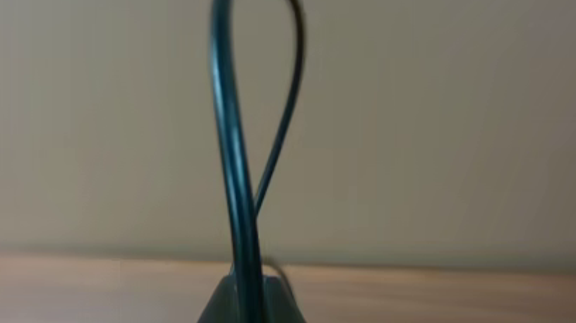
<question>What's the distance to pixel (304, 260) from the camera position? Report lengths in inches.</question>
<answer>21.7 in or so.</answer>
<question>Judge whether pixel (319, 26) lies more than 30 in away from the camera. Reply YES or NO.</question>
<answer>NO.</answer>
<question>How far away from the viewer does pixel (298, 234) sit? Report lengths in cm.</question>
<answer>It's roughly 52.8 cm from the lens.</answer>
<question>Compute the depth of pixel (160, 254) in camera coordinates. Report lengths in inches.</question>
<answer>I'd estimate 23.4 in.</answer>
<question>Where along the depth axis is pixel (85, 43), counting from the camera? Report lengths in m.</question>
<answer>It's about 0.417 m away.</answer>
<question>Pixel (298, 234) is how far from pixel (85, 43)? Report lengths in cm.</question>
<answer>Straight line: 30.4 cm.</answer>
